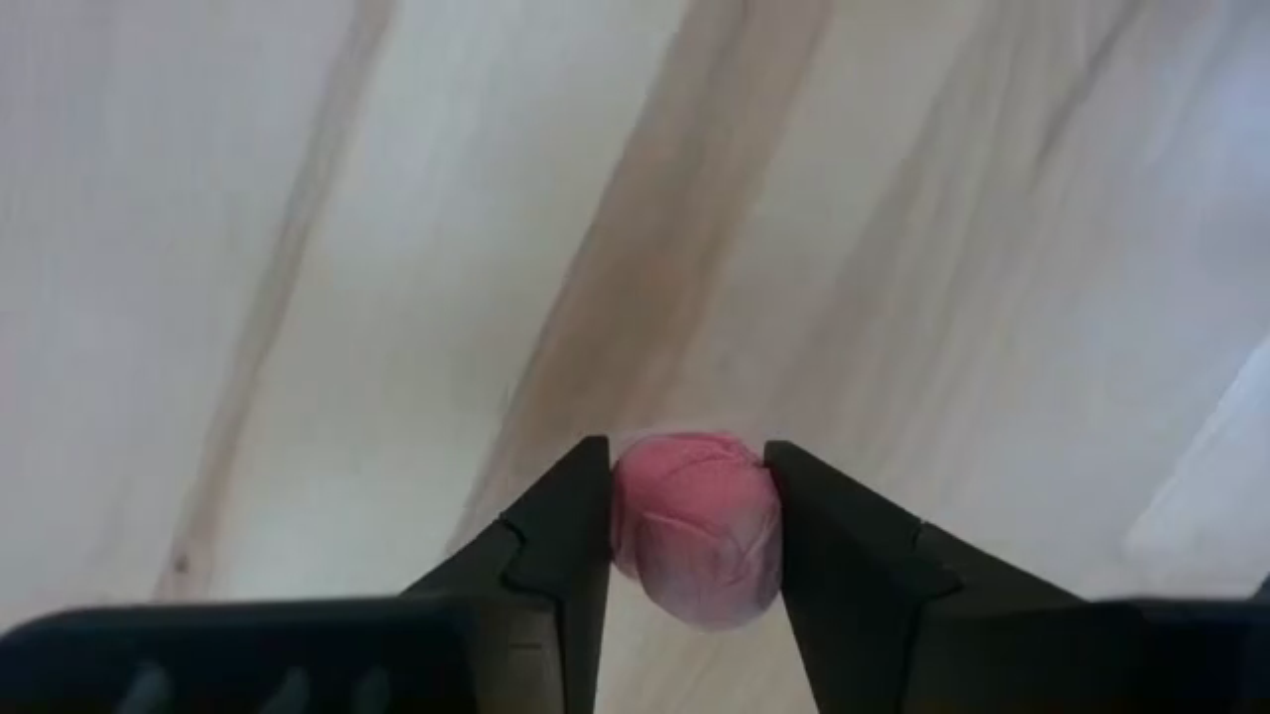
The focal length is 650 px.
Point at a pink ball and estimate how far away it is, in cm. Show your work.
Pixel: (695, 488)
Edge pixels: (696, 433), (696, 623)
Apparent size = 623 - 433 = 190 px
Real size ≈ 2.8 cm
Depth = focal length · real size / apparent size = 650 · 2.8 / 190 = 9.6 cm
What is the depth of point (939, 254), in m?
0.121
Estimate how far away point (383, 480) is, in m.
0.121
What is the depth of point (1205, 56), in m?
0.116
